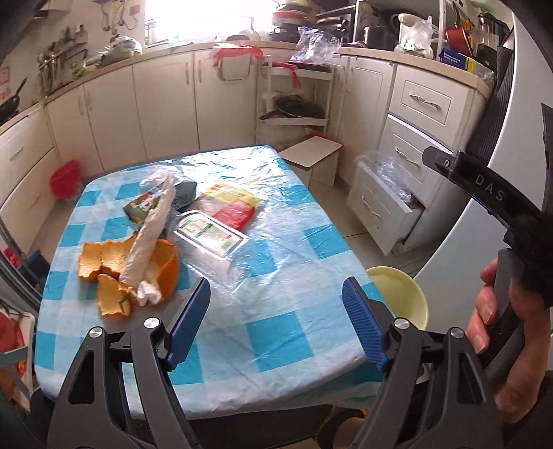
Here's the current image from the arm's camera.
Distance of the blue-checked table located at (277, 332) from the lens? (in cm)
Around 19.8 cm.

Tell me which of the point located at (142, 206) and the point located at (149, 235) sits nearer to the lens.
The point located at (149, 235).

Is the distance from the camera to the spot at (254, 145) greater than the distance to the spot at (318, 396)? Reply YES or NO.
YES.

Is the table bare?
No, there are several items on it.

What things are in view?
Table, packets, white cabinets, drawers, yellow tub, plastic bags, a hand, black gripper

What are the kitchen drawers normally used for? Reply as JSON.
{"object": "kitchen drawers", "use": "storing kitchen items"}

